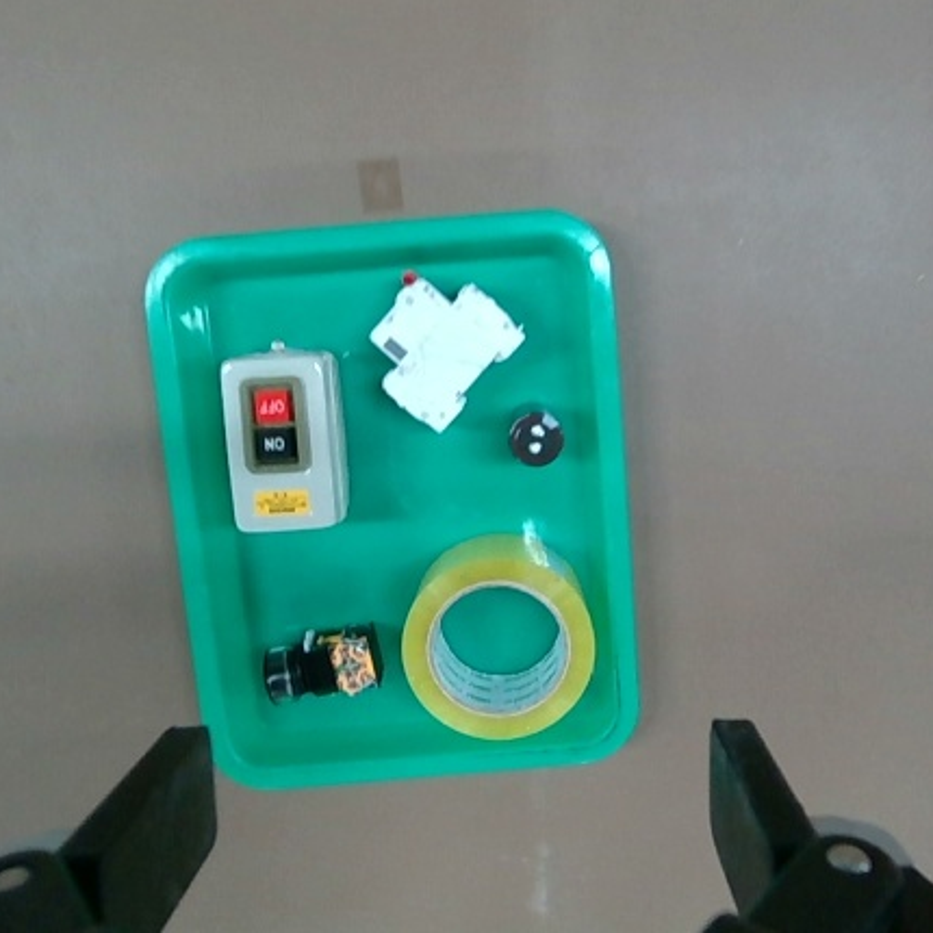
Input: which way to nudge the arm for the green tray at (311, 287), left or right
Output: Left
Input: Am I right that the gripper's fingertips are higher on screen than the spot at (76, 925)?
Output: Yes
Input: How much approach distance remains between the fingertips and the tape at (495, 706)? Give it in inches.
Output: ~12.5 inches
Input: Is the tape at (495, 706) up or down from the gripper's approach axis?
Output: Down
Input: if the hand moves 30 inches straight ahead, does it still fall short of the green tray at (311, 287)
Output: No
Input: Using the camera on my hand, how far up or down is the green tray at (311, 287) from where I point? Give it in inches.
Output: 4.4 inches up
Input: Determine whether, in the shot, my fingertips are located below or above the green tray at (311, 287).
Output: Below
